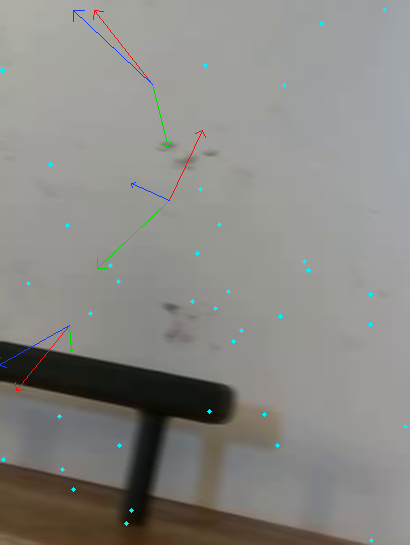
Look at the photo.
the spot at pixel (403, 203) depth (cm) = 42.2
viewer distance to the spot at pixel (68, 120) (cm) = 47.6
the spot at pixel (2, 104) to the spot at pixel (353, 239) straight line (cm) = 17.6
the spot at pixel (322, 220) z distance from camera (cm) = 43.4
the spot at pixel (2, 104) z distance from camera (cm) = 48.7
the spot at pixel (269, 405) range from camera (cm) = 43.8
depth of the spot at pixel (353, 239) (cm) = 42.9
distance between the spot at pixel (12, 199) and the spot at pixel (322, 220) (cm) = 14.5
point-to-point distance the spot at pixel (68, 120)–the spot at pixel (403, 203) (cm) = 15.7
